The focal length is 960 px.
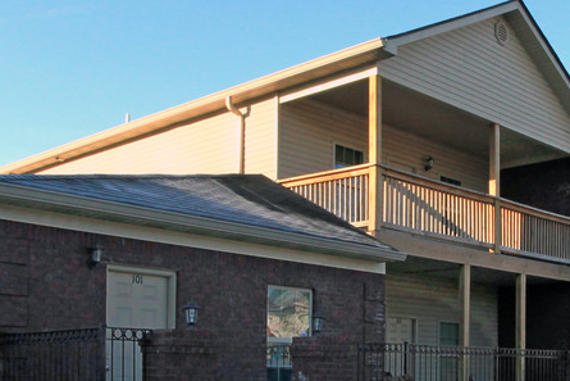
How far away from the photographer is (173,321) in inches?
491

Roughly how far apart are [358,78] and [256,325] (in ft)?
16.1

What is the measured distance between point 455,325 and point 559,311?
8.56 feet

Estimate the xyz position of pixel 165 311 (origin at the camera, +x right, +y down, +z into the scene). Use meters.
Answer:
(-1.55, 1.58, 12.54)

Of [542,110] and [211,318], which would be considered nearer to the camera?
[211,318]

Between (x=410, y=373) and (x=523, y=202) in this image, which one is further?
(x=523, y=202)

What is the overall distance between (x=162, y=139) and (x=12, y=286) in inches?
390

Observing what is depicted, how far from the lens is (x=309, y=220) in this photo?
15.1 metres

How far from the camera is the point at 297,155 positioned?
1800 centimetres

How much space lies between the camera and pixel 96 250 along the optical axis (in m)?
11.7

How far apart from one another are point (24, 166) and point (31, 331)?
14.1 metres

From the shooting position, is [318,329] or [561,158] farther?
[561,158]

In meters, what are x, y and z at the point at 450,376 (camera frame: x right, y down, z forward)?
(3.46, 3.89, 19.95)

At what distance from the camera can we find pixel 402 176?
16548 millimetres

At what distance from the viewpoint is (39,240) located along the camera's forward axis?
11159 millimetres

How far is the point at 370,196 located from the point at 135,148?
23.2 feet

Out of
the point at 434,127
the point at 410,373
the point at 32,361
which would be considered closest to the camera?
the point at 32,361

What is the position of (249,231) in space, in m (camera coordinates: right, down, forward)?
(-0.48, 0.56, 12.99)

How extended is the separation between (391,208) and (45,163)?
35.9ft

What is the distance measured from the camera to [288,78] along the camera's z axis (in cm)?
1695

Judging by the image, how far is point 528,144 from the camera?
69.6 ft

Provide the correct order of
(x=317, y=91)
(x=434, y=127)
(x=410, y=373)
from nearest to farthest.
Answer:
(x=410, y=373)
(x=317, y=91)
(x=434, y=127)

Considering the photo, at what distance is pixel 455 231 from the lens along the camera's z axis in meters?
17.7
